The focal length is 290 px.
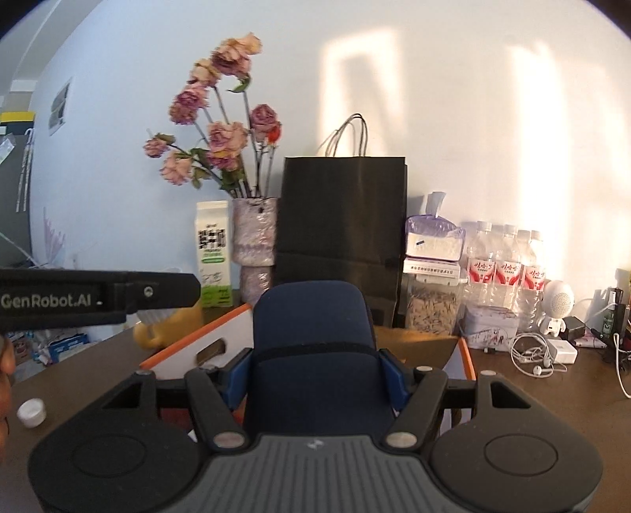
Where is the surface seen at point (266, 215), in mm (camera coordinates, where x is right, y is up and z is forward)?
(-106, 145, 598)

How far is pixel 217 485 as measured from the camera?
4.1 cm

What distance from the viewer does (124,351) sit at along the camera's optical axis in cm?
41.1

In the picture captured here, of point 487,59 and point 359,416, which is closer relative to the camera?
point 359,416

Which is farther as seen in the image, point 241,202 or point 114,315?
point 241,202

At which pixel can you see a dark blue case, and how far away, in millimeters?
[313,347], 123 millimeters

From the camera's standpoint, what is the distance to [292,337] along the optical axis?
128 millimetres

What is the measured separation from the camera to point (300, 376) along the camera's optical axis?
115 mm

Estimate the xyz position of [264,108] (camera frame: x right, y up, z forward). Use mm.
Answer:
(-96, 327, 469)

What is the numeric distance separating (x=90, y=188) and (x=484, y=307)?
1576mm

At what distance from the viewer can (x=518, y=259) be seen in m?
0.508

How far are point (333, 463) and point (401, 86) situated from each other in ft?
2.291

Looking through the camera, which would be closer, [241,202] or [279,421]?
[279,421]

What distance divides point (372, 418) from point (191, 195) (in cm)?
86.7

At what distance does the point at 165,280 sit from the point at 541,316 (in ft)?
2.246

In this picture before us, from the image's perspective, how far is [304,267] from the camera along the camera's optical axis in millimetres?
597

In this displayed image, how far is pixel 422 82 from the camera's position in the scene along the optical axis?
505 mm

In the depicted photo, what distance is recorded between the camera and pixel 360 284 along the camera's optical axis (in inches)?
21.97
